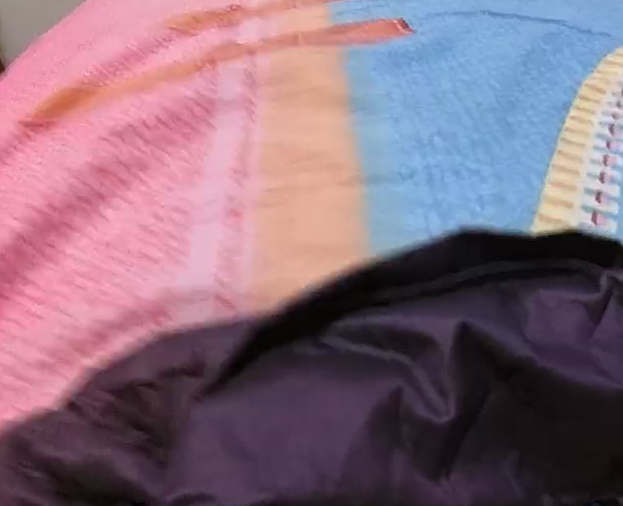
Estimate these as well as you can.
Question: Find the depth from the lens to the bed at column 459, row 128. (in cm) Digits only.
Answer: 20.7

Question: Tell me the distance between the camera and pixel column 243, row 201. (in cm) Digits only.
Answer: 19.3

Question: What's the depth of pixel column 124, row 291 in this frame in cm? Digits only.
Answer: 16.9

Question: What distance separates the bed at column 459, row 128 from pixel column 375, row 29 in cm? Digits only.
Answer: 13.9

